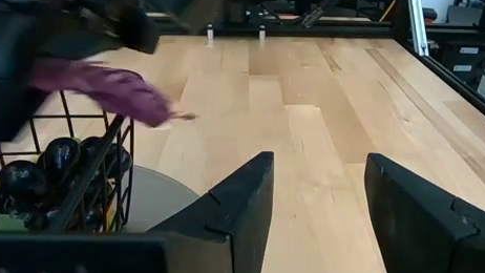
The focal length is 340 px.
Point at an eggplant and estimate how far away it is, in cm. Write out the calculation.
Position in the image: (22, 177)
Edges: (18, 198), (29, 162)
Size in pixels = sqrt((29 - 18)^2 + (198 - 162)^2) = 38 px
Actual size: about 2.0 cm
Distance from the camera = focal length * actual size / size in pixels = 340 * 2.0 / 38 = 17.9 cm
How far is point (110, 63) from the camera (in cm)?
60.7
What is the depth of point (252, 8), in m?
0.79
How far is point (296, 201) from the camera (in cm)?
33.0
